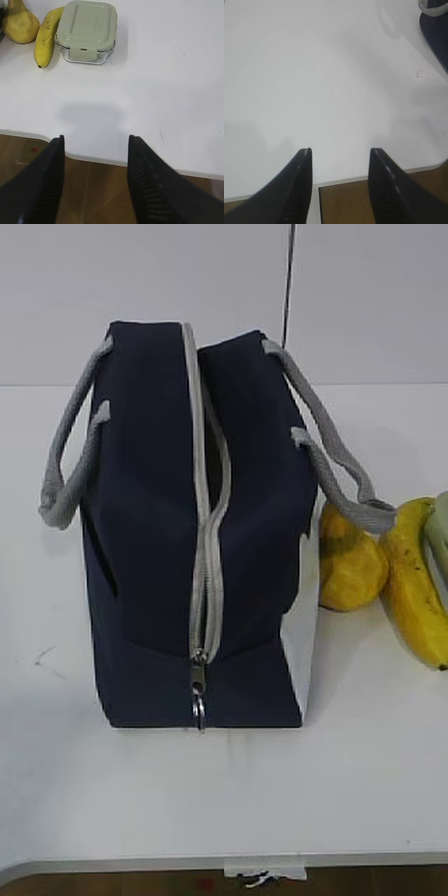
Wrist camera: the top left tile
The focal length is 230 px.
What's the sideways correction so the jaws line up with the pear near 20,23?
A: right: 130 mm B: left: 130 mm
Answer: B
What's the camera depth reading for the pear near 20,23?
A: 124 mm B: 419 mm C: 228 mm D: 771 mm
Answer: B
